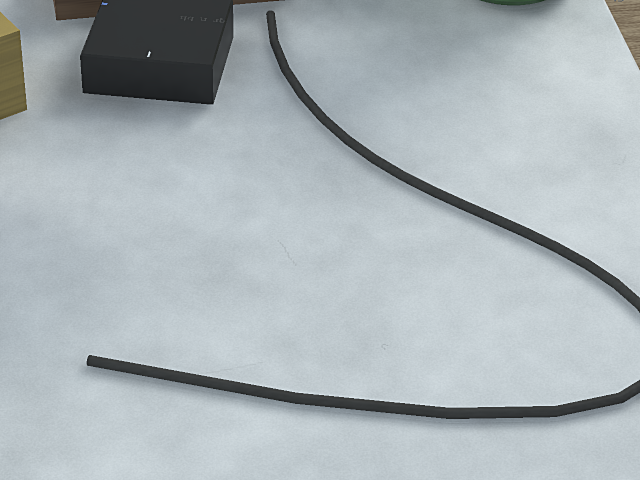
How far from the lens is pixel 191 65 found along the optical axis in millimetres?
891

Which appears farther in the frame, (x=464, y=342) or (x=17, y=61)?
(x=17, y=61)

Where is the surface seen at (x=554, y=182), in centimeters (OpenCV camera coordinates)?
(10.1, -2.5, 86.3)

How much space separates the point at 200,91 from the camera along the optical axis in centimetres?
89.9

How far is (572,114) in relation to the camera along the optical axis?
90.3 centimetres

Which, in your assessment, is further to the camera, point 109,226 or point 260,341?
point 109,226

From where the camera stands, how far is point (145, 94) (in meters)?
0.904

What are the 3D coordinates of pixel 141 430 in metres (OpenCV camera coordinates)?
(-0.066, 0.071, 0.742)

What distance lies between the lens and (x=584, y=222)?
2.763 ft

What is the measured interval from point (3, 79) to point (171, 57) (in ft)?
0.246

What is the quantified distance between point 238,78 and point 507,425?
0.820 feet

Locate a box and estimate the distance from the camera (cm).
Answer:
[158,49], 89.9 cm

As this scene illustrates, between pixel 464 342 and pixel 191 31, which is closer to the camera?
pixel 464 342

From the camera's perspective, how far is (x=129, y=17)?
3.015ft

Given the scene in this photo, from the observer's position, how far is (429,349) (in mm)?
779

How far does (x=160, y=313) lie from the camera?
793 millimetres

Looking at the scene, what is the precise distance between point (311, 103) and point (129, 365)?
0.188m

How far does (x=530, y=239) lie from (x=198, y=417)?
0.170 metres
